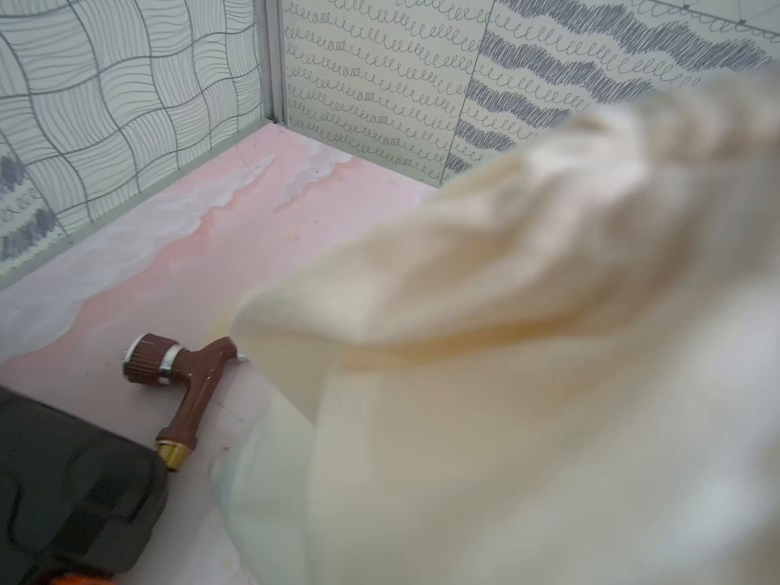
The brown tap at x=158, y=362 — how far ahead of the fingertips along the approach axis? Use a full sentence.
The along-axis distance from the fingertips to the brown tap at x=158, y=362 works out to 15.2 cm.
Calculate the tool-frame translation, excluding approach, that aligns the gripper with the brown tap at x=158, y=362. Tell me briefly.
Shift 17.8 cm to the left and 8.0 cm down.
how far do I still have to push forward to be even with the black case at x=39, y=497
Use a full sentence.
To be level with the black case at x=39, y=497, the gripper must still advance 4.3 cm.
